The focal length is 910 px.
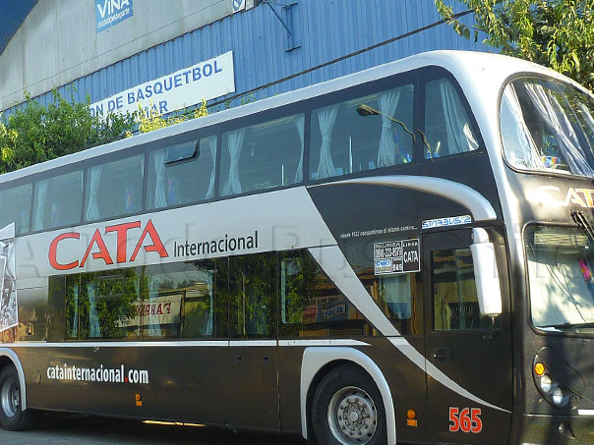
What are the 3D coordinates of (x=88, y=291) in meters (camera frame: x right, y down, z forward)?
(-2.99, 0.99, 13.04)

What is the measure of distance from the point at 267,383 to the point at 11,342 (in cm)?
612

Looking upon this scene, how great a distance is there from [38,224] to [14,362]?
2.40 m

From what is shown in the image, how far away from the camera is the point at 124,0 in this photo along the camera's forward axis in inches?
1224

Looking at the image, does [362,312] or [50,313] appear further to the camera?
[50,313]

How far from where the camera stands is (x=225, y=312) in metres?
10.9

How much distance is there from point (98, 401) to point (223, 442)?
76.7 inches

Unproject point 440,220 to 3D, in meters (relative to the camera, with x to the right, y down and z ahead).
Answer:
(1.35, -0.02, 8.62)

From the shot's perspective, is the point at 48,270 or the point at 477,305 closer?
the point at 477,305

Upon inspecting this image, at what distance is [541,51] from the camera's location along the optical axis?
11734mm

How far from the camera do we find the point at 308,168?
10.0 meters

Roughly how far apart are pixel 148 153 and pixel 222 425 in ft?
12.4

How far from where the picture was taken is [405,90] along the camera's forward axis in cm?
918

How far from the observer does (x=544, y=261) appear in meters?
8.17

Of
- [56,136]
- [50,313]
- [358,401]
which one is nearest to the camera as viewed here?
[358,401]

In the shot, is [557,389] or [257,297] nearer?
[557,389]

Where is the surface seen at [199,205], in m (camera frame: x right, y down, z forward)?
(-1.21, -0.21, 11.28)

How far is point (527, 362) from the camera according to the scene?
789 centimetres

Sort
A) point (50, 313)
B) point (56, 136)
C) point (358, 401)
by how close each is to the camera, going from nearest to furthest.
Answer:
point (358, 401), point (50, 313), point (56, 136)

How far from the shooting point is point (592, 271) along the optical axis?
27.4 feet

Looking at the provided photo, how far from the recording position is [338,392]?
9522mm

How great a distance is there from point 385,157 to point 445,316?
179 cm

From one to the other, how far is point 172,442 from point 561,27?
746 cm
